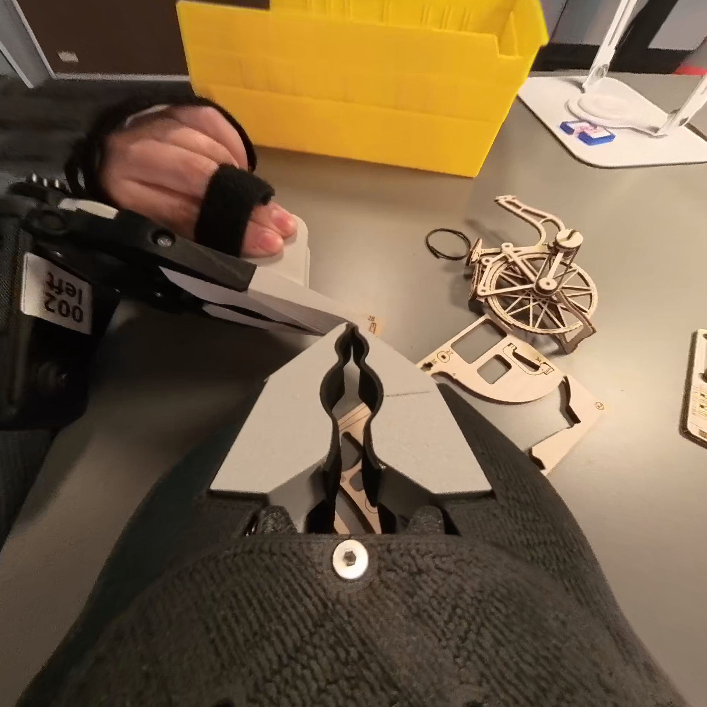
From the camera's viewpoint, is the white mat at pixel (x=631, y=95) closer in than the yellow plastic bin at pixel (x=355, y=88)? No
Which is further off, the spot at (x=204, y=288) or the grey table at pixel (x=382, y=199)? The grey table at pixel (x=382, y=199)
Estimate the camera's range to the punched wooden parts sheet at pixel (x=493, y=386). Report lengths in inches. 7.2 in
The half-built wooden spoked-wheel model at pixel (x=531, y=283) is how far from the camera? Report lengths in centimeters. 20.6 cm
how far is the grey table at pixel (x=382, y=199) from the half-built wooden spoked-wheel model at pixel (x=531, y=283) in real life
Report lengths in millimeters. 155 mm
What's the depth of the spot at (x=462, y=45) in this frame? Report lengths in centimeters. 21.5 cm
